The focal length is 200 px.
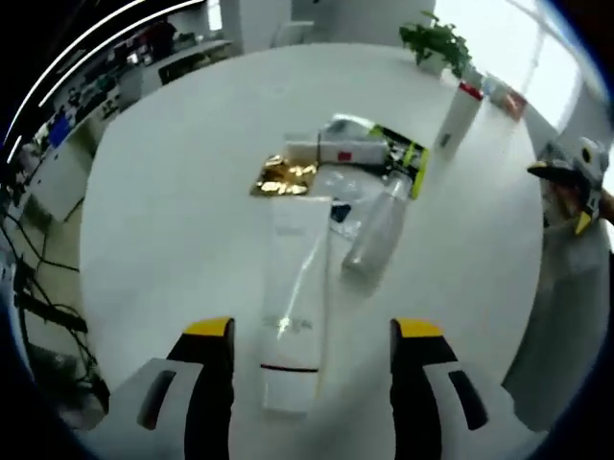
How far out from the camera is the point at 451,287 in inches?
6.59

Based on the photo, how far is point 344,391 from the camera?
0.125 metres

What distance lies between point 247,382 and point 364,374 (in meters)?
0.095

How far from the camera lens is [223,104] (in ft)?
1.102

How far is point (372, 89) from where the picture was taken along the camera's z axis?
0.387 meters

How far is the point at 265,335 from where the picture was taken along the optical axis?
4.97 inches

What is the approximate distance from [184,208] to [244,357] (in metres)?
0.176

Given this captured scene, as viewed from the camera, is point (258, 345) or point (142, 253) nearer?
point (258, 345)

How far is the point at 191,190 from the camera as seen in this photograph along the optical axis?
0.726 ft

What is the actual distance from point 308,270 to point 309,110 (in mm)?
285

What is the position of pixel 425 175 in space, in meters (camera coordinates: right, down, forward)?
(0.155, -0.073, 0.242)

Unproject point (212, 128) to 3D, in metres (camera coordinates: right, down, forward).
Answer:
(-0.170, -0.172, 0.289)

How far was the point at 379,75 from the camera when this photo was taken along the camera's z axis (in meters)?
0.466

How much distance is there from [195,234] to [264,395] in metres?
0.167

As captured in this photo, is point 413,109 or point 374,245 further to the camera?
point 413,109

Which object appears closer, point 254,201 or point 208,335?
point 208,335

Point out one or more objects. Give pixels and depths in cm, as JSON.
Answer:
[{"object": "gold packet", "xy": [283, 177], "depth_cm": 22.6}, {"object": "round white table", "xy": [173, 192], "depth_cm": 22.1}, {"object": "white tube", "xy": [295, 297], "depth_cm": 14.0}]

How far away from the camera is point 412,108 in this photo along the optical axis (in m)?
0.351
